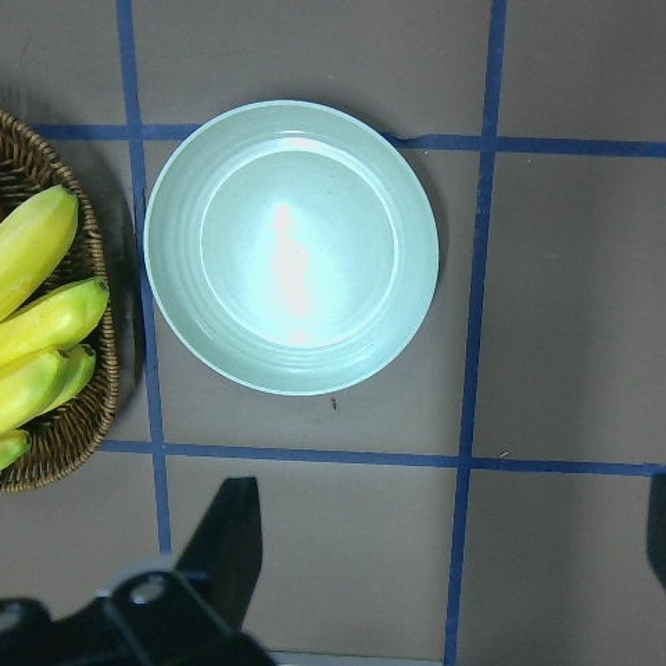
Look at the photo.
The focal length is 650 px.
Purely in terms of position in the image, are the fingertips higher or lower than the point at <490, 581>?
The fingertips are higher in the image.
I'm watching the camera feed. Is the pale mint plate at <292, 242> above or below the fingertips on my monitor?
In the photo, the pale mint plate at <292, 242> is above the fingertips.
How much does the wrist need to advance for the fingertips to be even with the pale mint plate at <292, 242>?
It's 0.303 m.
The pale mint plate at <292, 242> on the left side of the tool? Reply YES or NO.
YES
